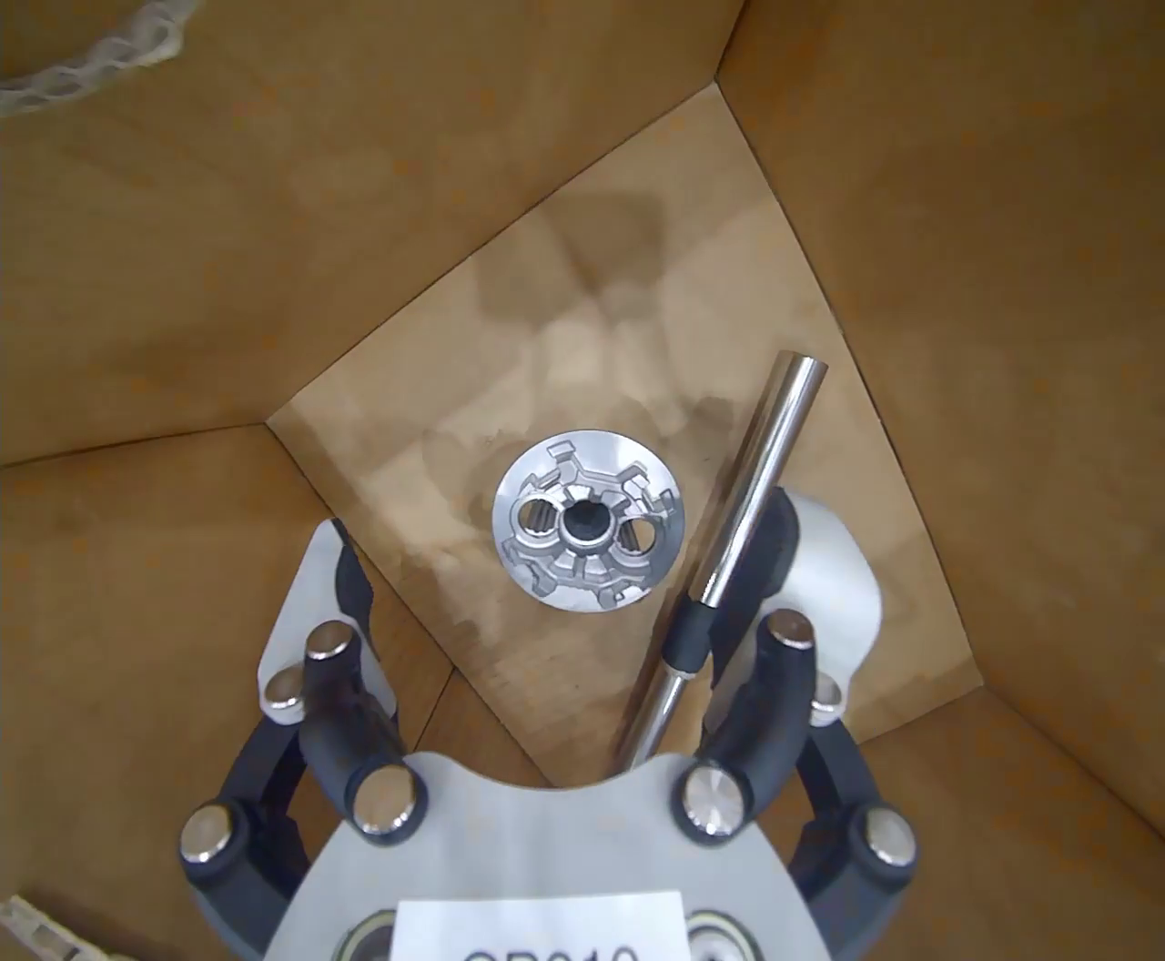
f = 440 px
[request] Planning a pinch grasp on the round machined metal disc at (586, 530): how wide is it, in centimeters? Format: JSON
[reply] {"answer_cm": 5.9}
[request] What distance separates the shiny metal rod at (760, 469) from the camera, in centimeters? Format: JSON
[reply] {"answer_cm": 17.5}
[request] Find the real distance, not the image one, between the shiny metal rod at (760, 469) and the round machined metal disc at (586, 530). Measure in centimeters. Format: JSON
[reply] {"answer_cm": 8.2}
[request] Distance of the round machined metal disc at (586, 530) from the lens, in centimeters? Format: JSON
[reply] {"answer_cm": 13.8}
